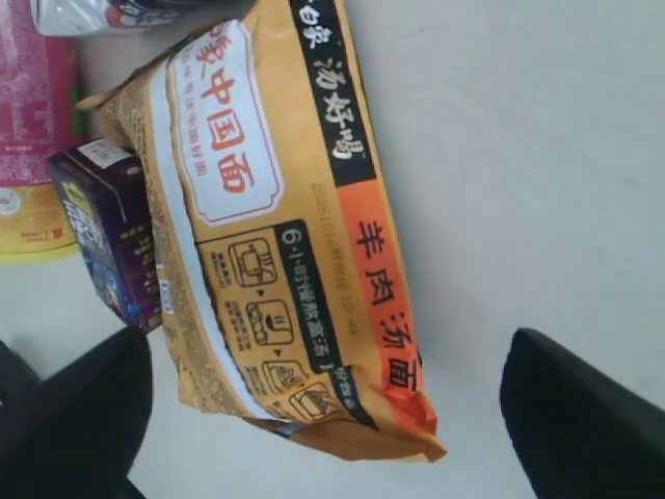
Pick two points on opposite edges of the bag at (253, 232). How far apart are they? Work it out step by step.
Actual size ≈ 15.1 cm
Endpoints: (208, 30), (301, 442)
Apparent size = √((301 - 208)² + (442 - 30)²) = 422 px
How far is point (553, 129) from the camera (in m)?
0.142
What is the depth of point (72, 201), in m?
0.244
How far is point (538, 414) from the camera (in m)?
0.088
